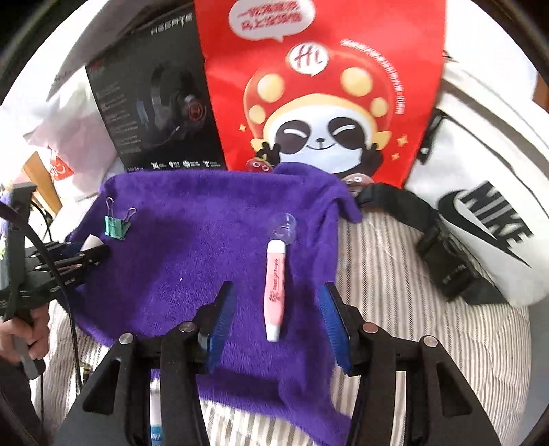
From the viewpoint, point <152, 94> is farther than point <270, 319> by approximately 3.5 centimetres.
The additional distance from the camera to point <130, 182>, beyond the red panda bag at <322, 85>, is 9.2 centimetres.
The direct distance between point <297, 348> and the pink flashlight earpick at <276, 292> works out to 4.8 centimetres.
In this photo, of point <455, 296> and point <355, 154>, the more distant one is point <355, 154>.
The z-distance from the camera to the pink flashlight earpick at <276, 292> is 16.2 centimetres.
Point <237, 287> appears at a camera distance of 17.9 centimetres.
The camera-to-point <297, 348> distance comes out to 14.2 centimetres.
